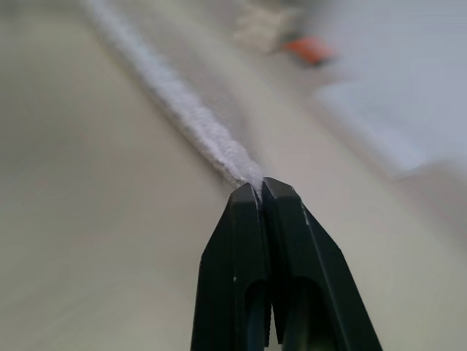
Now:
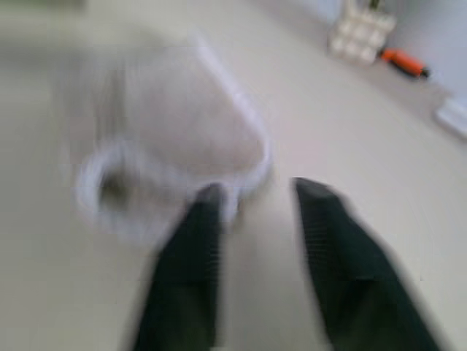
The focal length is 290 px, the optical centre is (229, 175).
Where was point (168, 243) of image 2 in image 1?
on the gripper
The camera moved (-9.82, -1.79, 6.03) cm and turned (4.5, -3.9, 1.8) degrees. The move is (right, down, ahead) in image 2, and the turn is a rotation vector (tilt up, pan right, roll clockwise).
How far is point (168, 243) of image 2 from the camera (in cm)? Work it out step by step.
In image 1: it moves with the camera, so can't triangulate
Estimated depth ≈ 7.0 cm
